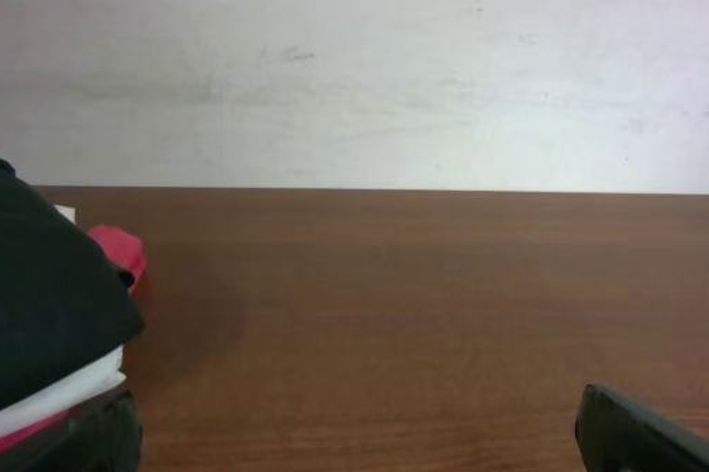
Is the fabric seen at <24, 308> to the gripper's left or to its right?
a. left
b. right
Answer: a. left
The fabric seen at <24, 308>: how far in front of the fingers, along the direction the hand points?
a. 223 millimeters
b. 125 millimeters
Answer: b. 125 millimeters
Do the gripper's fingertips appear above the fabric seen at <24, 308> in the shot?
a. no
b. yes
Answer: a. no
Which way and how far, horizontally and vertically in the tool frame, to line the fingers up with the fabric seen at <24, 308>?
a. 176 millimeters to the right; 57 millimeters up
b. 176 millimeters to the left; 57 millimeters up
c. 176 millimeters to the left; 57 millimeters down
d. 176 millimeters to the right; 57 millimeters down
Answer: c. 176 millimeters to the left; 57 millimeters down
